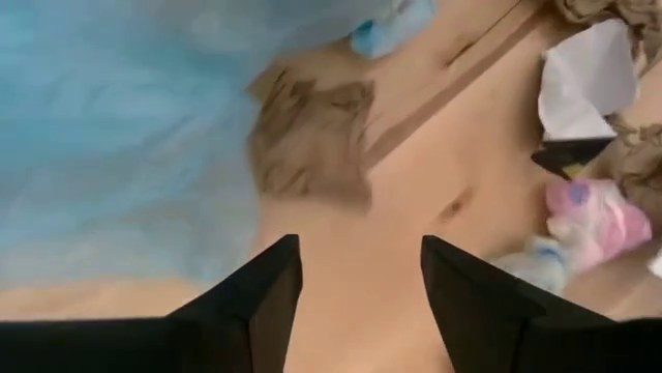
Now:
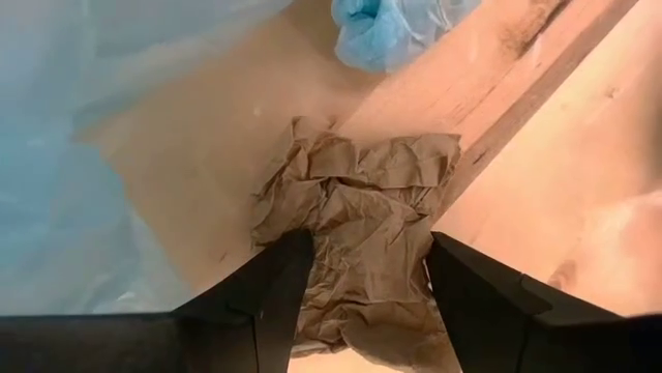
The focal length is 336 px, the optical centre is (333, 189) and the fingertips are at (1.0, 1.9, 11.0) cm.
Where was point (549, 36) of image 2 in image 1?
[461, 60]
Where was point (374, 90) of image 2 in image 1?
[365, 73]
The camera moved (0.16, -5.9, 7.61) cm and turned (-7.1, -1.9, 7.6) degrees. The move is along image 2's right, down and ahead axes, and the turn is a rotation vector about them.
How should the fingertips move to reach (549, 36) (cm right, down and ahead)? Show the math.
In image 1: (461, 60)
Lens distortion: small
With the camera's turn undone = (461, 60) rotated by (7.1, 1.9, -7.6) degrees = (460, -11)
Shift in x = 460 − 549 = -89 px
Pixels from centre = 460 − 333 = 127 px
Depth = (focal length × move right − pixels from centre × move ahead) ÷ shift = (336 × 0.16 − 127 × 7.61) ÷ (-89) = (53.76 − 966.47) ÷ (-89) = -912.71 ÷ (-89) = 10.3 cm
Right of the camera = (x − centre x) × depth ÷ focal length = (549 − 333) × 10.3 ÷ 336 = 6.6 cm
Down from the camera = (y − centre y) × depth ÷ focal length = (36 − 189) × 10.3 ÷ 336 = -4.7 cm
From the fingertips = (right, down, depth) − fingertips = (6.6, -4.7, 10.3) − (1.0, 1.9, 11.0) = (5.6, -6.6, -0.7) cm
Between the fingers? no
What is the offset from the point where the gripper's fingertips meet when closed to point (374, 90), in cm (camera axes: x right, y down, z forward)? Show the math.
In image 1: (365, 73)
Lens distortion: small
With the camera's turn undone = (365, 73) rotated by (7.1, 1.9, -7.6) degrees = (359, 19)
Shift in y = 19 − 90 = -71 px
Pixels from centre = 19 − 189 = -170 px
Depth = (focal length × move down − pixels from centre × move ahead) ÷ shift = (336 × (-5.9) − (-170) × 7.61) ÷ (-71) = (-1982.4 − (-1293.7)) ÷ (-71) = -688.7 ÷ (-71) = 9.7 cm
Right of the camera = (x − centre x) × depth ÷ focal length = (374 − 333) × 9.7 ÷ 336 = 1.2 cm
Down from the camera = (y − centre y) × depth ÷ focal length = (90 − 189) × 9.7 ÷ 336 = -2.9 cm
From the fingertips = (right, down, depth) − fingertips = (1.2, -2.9, 9.7) − (1.0, 1.9, 11.0) = (0.2, -4.8, -1.3) cm
Between the fingers? no
